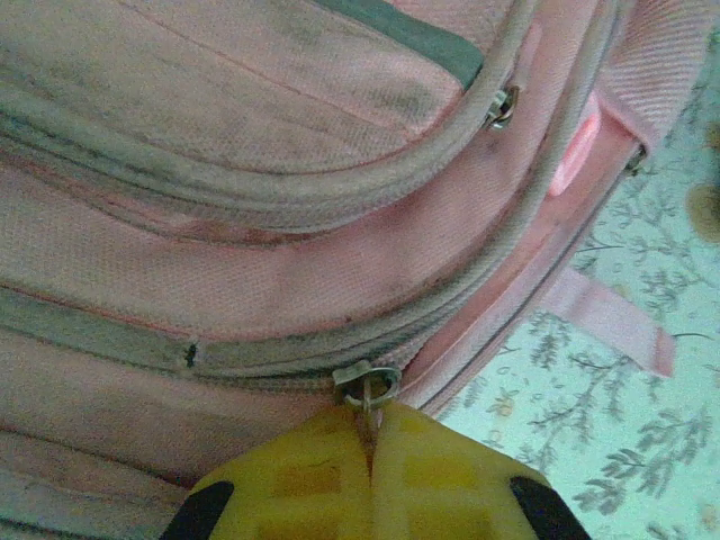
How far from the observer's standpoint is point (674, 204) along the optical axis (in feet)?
0.865

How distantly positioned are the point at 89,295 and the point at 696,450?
30.4 centimetres

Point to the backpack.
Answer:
(280, 259)

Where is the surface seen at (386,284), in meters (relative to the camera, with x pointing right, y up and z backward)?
(0.006, -0.003, -0.115)

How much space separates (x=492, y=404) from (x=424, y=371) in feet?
0.311

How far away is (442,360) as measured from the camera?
0.424 feet

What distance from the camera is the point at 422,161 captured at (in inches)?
4.44

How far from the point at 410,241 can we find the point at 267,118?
0.047 metres

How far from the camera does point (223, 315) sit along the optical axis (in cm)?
10.5

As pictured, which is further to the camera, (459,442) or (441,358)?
(441,358)

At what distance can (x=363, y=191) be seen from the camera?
10.7cm

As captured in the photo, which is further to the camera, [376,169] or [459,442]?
[376,169]

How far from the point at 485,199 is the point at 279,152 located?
6.0 centimetres

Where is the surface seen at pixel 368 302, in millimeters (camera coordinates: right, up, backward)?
(1, -8, -113)

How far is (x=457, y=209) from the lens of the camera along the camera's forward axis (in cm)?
12.3

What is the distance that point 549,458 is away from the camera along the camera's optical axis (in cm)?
21.1

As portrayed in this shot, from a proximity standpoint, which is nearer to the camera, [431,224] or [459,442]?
[459,442]

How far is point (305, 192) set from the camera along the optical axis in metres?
0.100
